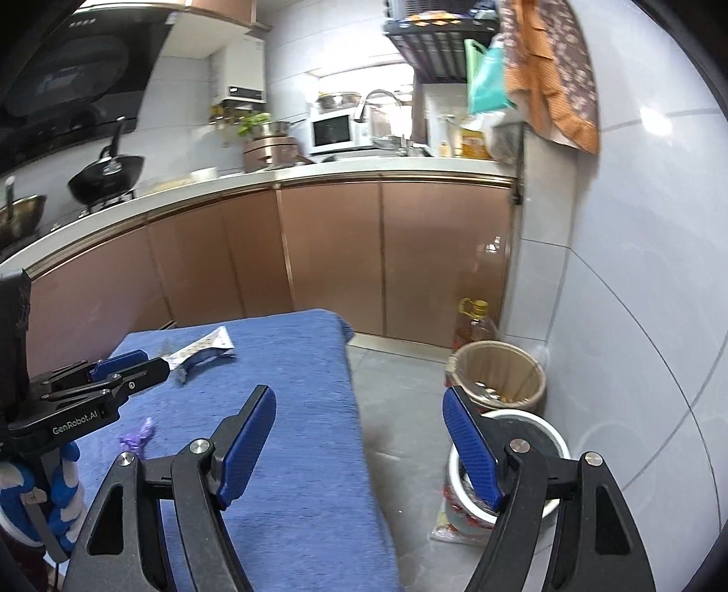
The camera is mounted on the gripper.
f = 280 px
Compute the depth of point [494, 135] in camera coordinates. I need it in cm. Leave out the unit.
55.4
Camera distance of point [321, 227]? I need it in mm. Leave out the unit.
1038
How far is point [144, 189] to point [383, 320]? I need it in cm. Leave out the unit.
120.7
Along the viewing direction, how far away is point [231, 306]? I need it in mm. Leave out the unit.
933
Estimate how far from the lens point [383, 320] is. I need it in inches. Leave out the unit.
44.6
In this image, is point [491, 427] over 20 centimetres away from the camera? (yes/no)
no
